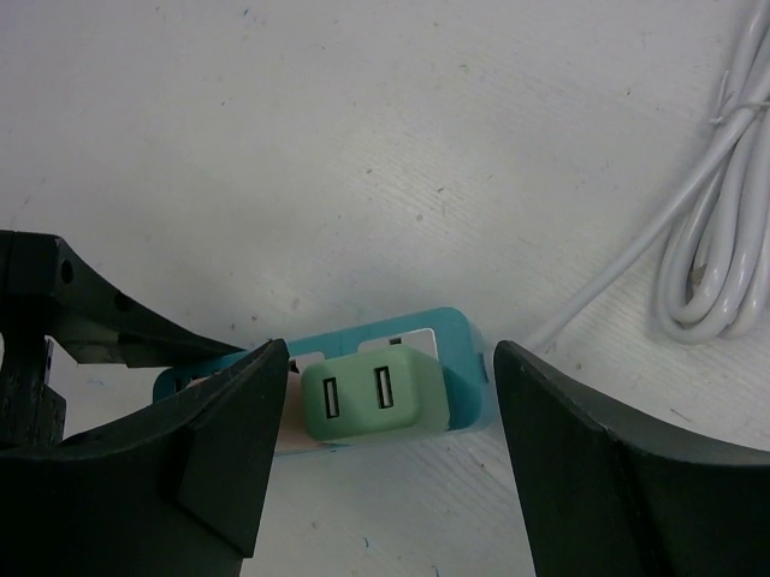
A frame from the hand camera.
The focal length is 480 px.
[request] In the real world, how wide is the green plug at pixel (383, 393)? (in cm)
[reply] It's about 3.0 cm across.
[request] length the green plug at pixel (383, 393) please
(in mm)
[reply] Roughly 49 mm.
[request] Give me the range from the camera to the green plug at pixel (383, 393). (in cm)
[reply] The depth is 15.5 cm.
